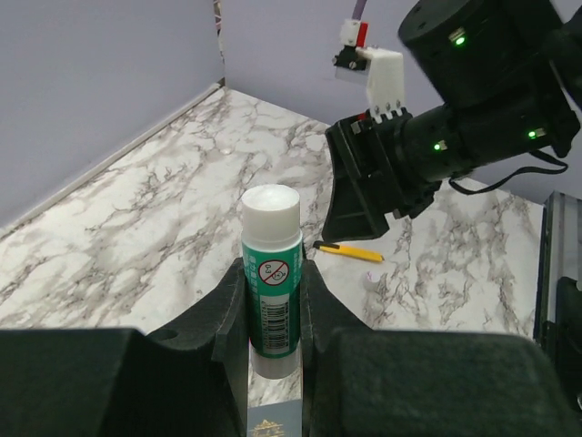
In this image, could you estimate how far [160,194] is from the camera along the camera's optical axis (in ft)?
1.927

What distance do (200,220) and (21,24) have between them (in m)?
0.340

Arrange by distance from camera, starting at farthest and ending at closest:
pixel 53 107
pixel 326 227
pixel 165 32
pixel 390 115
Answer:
1. pixel 165 32
2. pixel 53 107
3. pixel 326 227
4. pixel 390 115

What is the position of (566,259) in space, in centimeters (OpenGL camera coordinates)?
(44.1, -5.8, -56.9)

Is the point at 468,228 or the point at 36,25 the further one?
the point at 468,228

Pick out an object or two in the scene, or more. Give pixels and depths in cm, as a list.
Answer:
- green glue stick (274,283): 11.3 cm

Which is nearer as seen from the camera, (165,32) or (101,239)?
(101,239)

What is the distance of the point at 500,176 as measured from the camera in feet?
2.240

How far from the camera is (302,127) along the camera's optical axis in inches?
29.51

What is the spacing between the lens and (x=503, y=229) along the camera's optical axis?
0.602 m

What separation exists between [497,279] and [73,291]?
599mm

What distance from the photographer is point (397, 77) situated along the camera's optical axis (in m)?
0.311

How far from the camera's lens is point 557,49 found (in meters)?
0.197

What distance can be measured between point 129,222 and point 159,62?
335 mm

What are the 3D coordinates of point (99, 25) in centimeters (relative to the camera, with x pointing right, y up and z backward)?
(-30.1, 30.4, -54.4)

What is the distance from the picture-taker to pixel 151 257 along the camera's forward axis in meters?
0.506

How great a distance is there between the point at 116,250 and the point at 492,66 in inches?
19.51

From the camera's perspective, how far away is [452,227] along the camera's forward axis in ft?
1.952
